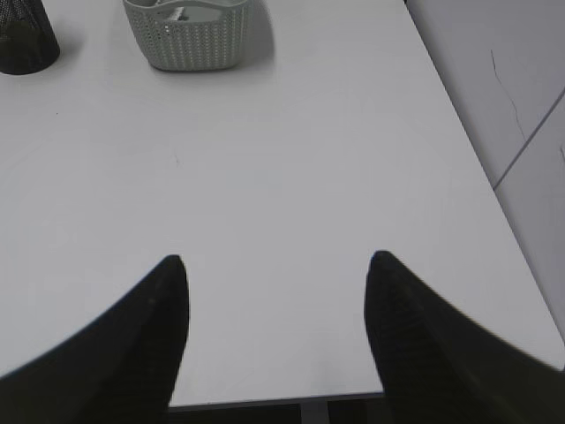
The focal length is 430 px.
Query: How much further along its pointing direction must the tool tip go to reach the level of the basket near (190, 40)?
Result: 41.8 centimetres
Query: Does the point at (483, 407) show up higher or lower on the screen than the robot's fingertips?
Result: Lower
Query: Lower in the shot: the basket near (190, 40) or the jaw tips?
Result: The jaw tips
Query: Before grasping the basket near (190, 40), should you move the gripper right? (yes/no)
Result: No
